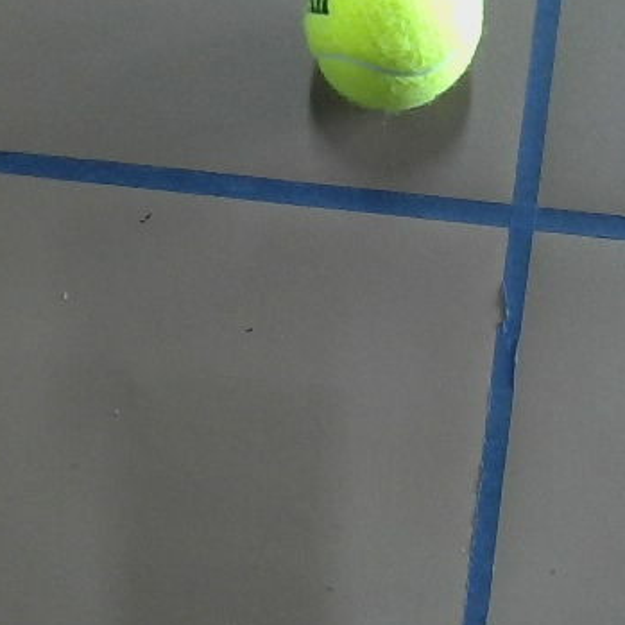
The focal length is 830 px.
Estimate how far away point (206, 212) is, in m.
0.35
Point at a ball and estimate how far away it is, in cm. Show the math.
Position in the image: (394, 17)
Opposite edges: (305, 15), (482, 15)
Span in the image = 482 - 305 = 177 px
Physical span: about 6.5 cm
Distance from the camera = focal length * physical span / span in the image = 830 * 6.5 / 177 = 30.5 cm
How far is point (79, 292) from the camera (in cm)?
35.7
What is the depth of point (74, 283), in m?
0.36
